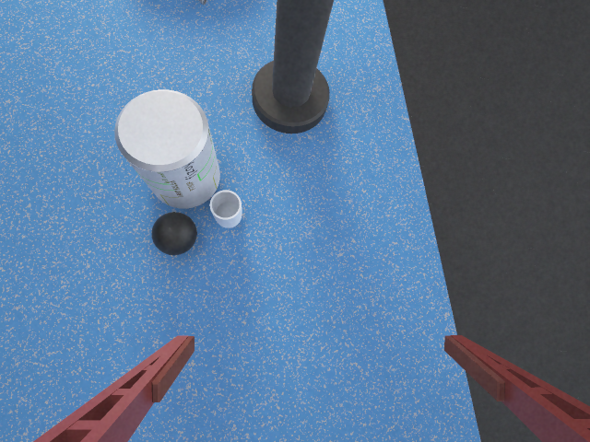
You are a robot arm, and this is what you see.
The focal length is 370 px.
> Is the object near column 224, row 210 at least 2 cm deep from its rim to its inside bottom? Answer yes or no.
yes
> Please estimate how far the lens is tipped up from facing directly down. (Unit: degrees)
roughly 16 deg
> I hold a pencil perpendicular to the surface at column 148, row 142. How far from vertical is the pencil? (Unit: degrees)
roughly 0 deg
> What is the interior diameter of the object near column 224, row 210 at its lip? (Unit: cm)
roughly 3 cm
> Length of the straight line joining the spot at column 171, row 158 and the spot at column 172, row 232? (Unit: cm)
roughly 8 cm
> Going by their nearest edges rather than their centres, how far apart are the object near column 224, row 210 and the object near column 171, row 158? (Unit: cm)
roughly 1 cm
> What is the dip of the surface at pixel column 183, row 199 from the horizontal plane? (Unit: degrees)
roughly 90 deg
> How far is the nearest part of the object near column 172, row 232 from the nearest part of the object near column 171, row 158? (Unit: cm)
roughly 1 cm
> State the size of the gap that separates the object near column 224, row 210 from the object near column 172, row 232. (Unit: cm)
roughly 2 cm
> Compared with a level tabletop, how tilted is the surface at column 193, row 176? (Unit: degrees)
roughly 90 deg
